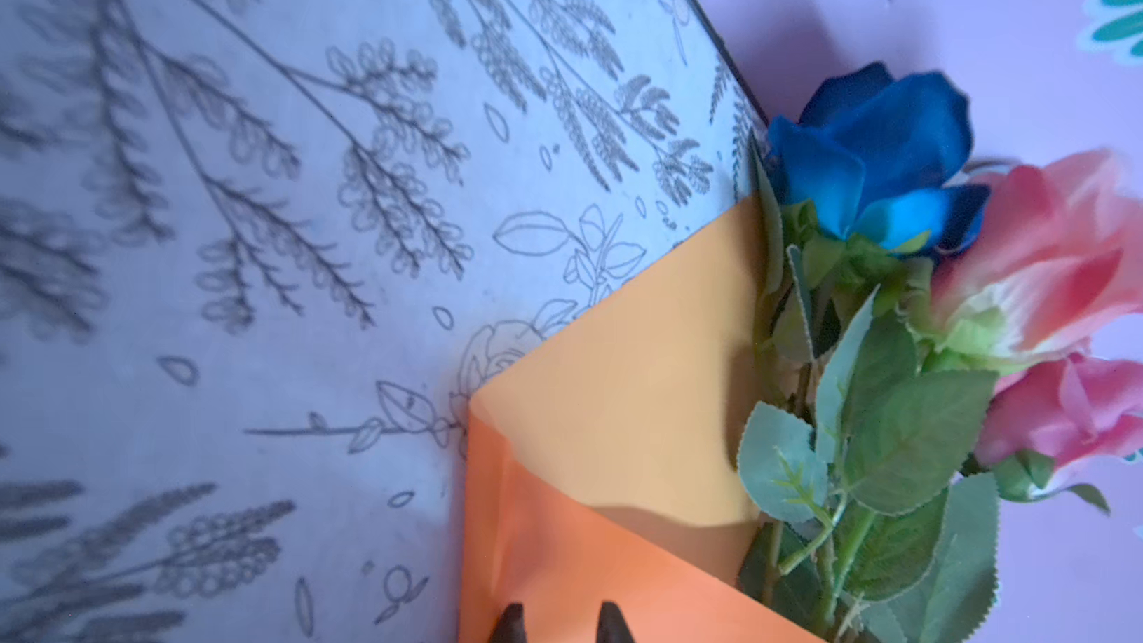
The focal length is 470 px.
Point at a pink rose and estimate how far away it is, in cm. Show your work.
Position in the image: (1062, 265)
Edges: (1001, 174), (1073, 350)
Size in the image = √((1073 - 1001)² + (350 - 174)²) = 190 px
Real size ≈ 5.5 cm
Depth = focal length · real size / size in the image = 470 · 5.5 / 190 = 13.6 cm
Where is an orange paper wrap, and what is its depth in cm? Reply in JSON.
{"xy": [566, 554], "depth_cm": 10.5}
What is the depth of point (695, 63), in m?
0.143
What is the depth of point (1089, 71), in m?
0.173
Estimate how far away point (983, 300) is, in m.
0.141
